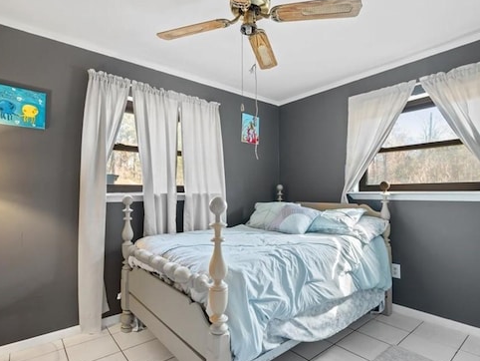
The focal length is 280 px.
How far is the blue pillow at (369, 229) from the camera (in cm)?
246.5
